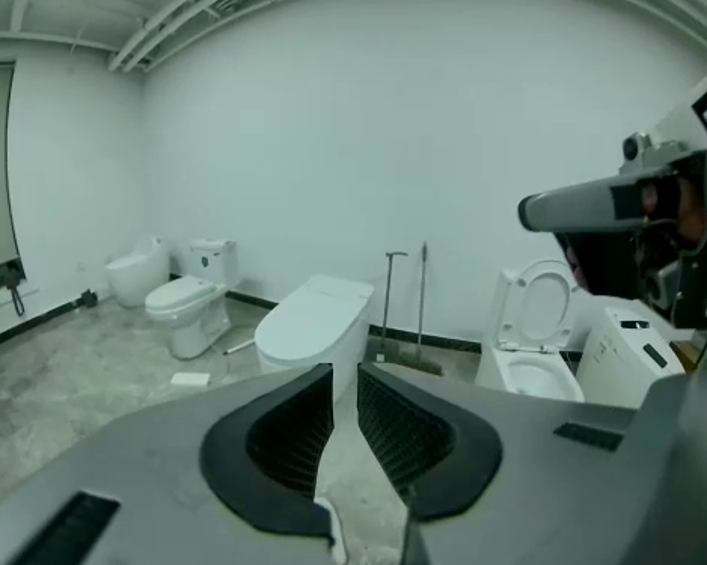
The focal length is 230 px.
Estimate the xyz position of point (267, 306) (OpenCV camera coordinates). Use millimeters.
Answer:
(-723, 215, 1854)

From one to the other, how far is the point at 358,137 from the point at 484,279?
1.152 meters

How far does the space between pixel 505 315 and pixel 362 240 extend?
89.9cm

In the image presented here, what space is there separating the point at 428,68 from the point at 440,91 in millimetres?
157

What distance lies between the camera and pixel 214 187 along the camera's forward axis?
1.591 meters

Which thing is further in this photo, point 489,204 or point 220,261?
point 220,261

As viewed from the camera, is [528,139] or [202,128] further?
[202,128]

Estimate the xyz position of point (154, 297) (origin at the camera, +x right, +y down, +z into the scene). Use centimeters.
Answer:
(-116.1, 12.2, 107.3)

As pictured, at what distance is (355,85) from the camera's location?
105.7cm

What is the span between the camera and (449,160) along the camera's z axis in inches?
43.51

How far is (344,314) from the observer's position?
1.040 meters

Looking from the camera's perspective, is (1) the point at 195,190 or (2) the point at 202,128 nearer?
(2) the point at 202,128

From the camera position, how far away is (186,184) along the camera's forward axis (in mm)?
1669

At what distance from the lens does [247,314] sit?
179.0 centimetres

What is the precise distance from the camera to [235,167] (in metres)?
1.472

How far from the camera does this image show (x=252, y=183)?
1.481 m

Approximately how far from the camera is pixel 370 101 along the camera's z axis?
3.548ft

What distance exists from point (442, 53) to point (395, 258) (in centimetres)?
127.0

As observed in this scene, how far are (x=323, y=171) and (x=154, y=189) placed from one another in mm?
2035

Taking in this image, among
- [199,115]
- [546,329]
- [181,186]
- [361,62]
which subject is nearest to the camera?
[546,329]

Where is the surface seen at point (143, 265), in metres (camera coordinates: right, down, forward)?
(-1.912, -0.097, 1.614)

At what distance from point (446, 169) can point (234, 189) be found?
1.526 metres

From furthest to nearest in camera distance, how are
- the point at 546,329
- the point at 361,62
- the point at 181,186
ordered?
the point at 181,186, the point at 361,62, the point at 546,329
